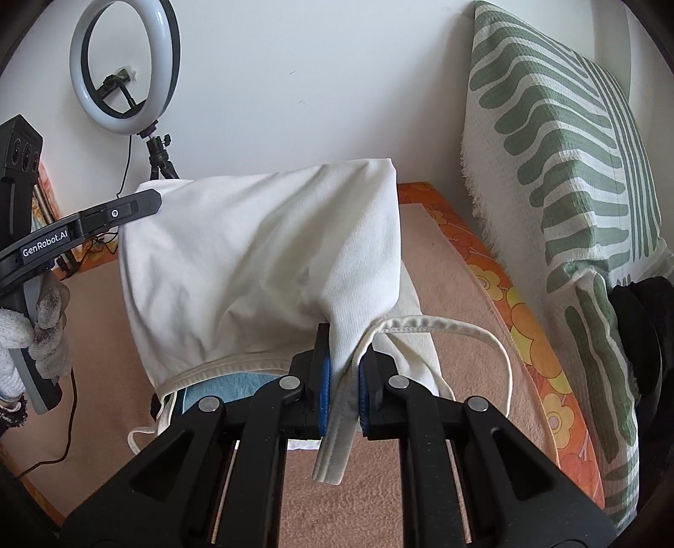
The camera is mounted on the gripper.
Query: Let me know the depth of the white garment at 261,252. Give it in centimeters. A rough figure will do.
Result: About 16 cm
Query: Estimate how far from the lens the spot at pixel 364,295 is. Give it in centimeters. A rough figure will do.
Result: About 12 cm
Query: Please estimate how far the white garment at 261,252 lies from the spot at pixel 349,431. Give it in centimeters. A rough figure will do.
Result: About 12 cm
Query: Calculate the distance from the spot at pixel 237,95 to the spot at pixel 269,393. Give it in centimeters. A rough figure will do.
Result: About 43 cm
